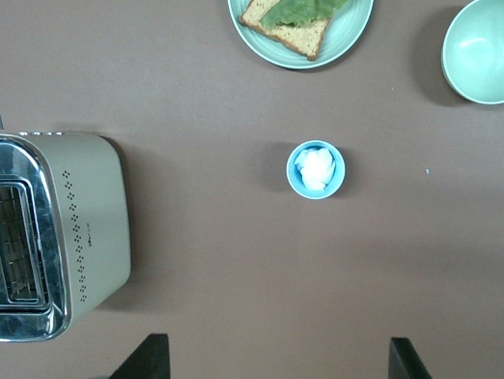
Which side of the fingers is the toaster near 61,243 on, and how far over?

left 27.2 centimetres

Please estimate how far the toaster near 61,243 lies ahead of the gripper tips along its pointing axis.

about 26.9 centimetres

